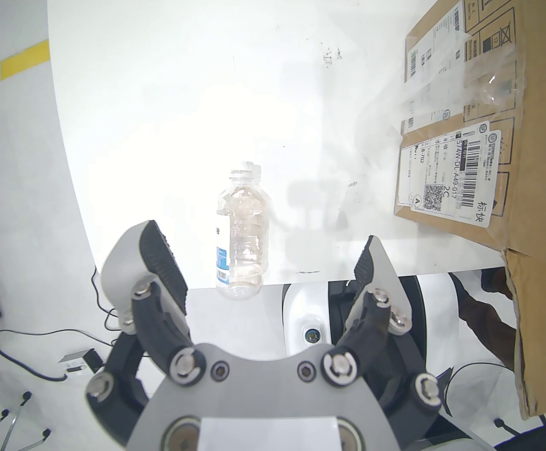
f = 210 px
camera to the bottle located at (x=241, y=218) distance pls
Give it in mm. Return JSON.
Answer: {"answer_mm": 269}
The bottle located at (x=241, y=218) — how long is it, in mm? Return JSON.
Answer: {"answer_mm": 190}
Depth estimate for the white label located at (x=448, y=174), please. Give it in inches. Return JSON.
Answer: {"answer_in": 7.3}
